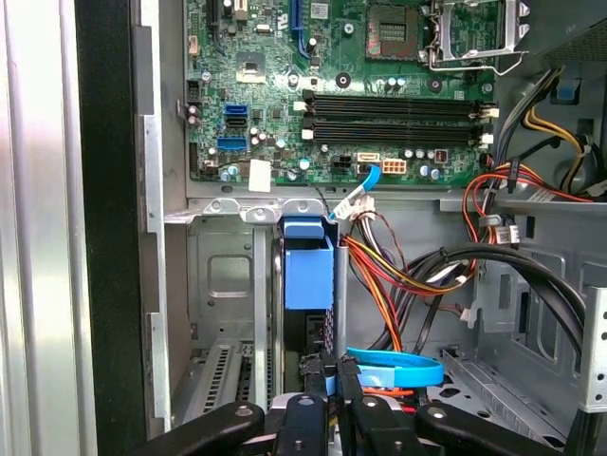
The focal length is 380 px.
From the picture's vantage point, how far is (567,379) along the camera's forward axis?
23.5 cm

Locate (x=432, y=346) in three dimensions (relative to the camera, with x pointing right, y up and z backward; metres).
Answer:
(0.118, -0.104, -0.341)

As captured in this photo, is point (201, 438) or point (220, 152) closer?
point (201, 438)

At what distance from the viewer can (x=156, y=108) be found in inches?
5.66

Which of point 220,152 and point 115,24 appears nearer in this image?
point 115,24

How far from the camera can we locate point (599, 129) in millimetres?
329

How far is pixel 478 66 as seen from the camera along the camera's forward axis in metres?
0.298

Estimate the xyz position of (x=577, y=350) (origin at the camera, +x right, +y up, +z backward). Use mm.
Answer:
(151, -64, -204)

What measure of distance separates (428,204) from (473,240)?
48mm

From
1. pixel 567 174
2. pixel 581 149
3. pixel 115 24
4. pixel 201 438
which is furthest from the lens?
pixel 567 174

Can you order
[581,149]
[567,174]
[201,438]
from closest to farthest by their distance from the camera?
[201,438] < [581,149] < [567,174]

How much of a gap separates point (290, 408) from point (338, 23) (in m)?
0.286

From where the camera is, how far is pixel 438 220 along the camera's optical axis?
328 millimetres

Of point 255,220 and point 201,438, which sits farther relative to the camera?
point 255,220

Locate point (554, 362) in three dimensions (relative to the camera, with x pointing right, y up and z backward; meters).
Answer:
(0.166, -0.086, -0.246)

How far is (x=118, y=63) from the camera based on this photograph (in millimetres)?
135

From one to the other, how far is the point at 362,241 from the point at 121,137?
0.708 feet

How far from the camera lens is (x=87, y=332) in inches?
5.62

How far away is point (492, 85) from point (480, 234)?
0.406ft

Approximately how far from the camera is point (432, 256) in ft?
0.915

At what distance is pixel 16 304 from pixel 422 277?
9.40 inches

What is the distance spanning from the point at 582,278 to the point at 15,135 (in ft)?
0.958

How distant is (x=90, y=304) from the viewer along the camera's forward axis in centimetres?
14.3
